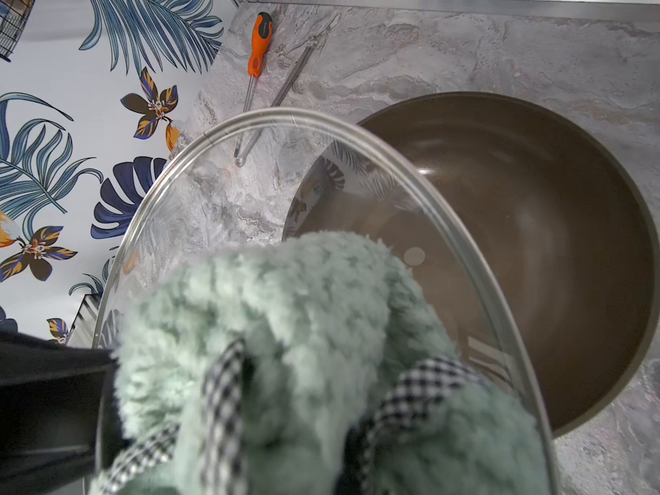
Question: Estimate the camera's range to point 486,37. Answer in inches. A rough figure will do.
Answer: 15 inches.

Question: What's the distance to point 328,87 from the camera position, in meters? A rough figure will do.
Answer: 0.44 meters.

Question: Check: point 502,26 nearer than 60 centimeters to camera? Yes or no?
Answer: Yes.

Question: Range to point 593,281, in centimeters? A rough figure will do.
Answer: 26 centimeters.

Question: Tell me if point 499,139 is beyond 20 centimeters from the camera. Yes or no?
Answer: Yes.

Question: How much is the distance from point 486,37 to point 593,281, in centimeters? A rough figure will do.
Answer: 31 centimeters.

